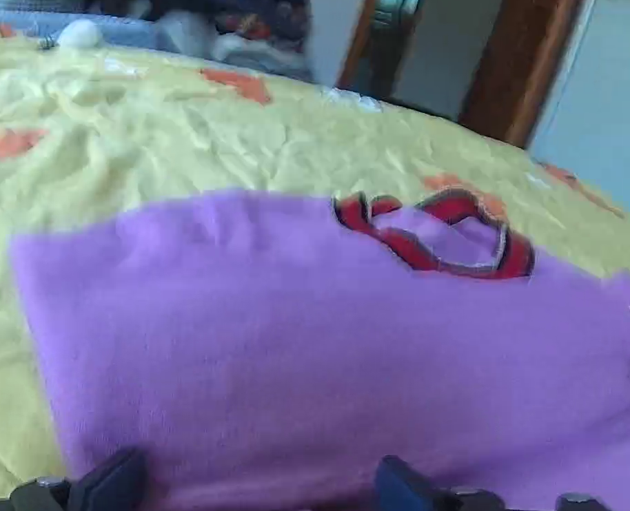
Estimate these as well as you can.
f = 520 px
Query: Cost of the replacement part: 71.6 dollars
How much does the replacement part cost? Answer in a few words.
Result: 71.6 dollars
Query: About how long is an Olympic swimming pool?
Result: An Olympic swimming pool is 50 metres long.
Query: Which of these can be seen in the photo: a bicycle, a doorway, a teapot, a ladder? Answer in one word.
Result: Doorway
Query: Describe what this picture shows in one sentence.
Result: A purple garment with a red and black trimmed neckline lies on a yellow patterned cloth, with dark gripper tips at the bottom edge and a doorway in the background.
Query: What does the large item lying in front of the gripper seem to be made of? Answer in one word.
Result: Fabric
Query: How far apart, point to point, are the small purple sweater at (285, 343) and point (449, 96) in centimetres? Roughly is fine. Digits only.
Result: 423
